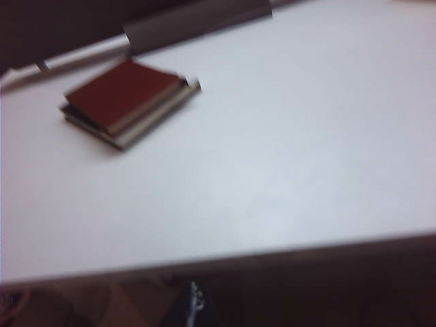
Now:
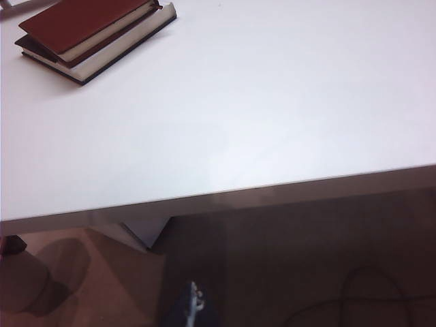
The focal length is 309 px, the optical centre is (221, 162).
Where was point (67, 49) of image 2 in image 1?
[112, 123]
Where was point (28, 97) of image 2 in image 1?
[75, 160]
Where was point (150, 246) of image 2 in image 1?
[170, 282]
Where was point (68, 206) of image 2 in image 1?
[122, 266]
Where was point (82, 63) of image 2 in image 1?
[122, 133]
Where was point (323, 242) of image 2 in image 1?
[337, 277]
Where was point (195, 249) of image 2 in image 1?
[212, 283]
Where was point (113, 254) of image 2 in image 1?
[133, 287]
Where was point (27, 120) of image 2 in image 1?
[77, 183]
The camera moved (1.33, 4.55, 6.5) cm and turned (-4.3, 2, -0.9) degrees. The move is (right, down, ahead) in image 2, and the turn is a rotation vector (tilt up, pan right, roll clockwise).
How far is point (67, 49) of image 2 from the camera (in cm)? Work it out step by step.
Same point in image 1: (112, 123)
Lens distortion: small
With the camera's turn undone = (112, 123) rotated by (4.3, -2, 0.9) degrees = (99, 97)
Parallax in y = 97 − 49 = 48 px
Pixels from centre = 97 − 162 = -65 px
Depth = (focal length × move down − pixels from centre × move ahead) / parallax = (309 × 4.55 − (-65) × 6.5) / 48 = (1405.95 − (-422.5)) / 48 = 1828.45 / 48 = 38.1 cm
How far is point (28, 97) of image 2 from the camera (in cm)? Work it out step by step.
Same point in image 1: (75, 160)
Lens distortion: small
With the camera's turn undone = (75, 160) rotated by (4.3, -2, 0.9) degrees = (61, 134)
Parallax in y = 134 − 97 = 37 px
Pixels from centre = 134 − 162 = -28 px
Depth = (focal length × move down − pixels from centre × move ahead) / parallax = (309 × 4.55 − (-28) × 6.5) / 37 = (1405.95 − (-182)) / 37 = 1587.95 / 37 = 42.9 cm
